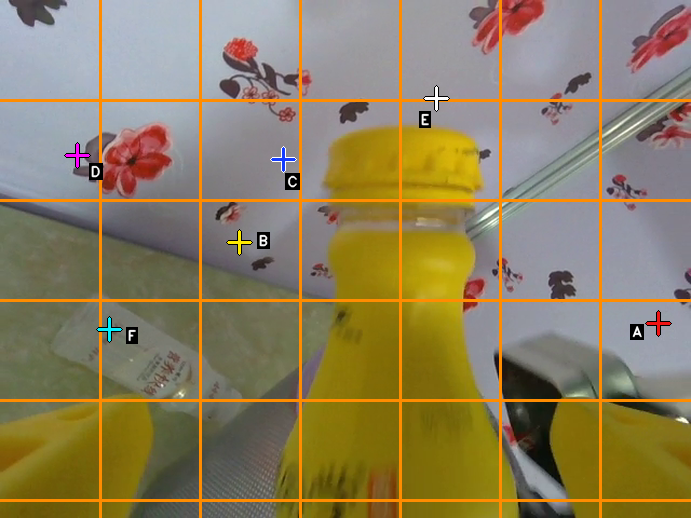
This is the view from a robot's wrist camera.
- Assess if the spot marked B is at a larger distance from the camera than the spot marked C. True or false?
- True
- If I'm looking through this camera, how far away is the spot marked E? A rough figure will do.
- In this image, the depth of the spot marked E is roughly 58 cm.
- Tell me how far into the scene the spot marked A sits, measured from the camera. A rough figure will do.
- From the viewpoint of this photo, the spot marked A is 66 cm away.
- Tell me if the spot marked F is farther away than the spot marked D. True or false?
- False
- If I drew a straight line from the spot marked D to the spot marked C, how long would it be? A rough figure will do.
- The spot marked C lies at a distance from the spot marked D of about 24 cm.
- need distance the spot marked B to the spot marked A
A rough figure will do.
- The vector from the spot marked B to the spot marked A has a length of 68 cm.
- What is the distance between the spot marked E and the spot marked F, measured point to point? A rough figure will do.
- The actual distance between the spot marked E and the spot marked F is close to 49 cm.
